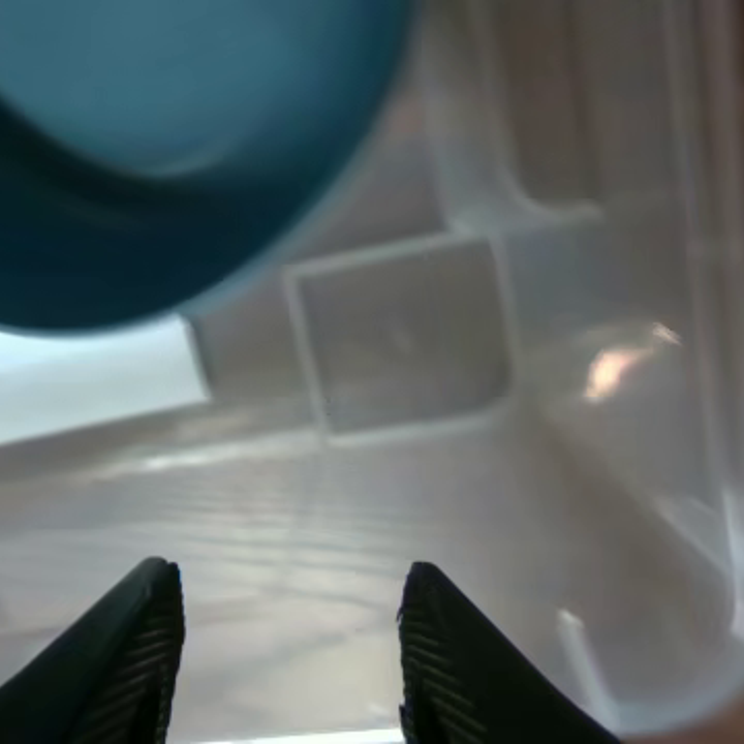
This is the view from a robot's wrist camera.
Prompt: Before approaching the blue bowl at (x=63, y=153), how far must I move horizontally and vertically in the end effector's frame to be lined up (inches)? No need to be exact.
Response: Left: 3 inches and up: 2 inches

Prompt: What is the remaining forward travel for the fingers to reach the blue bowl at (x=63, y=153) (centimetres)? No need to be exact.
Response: 15 centimetres

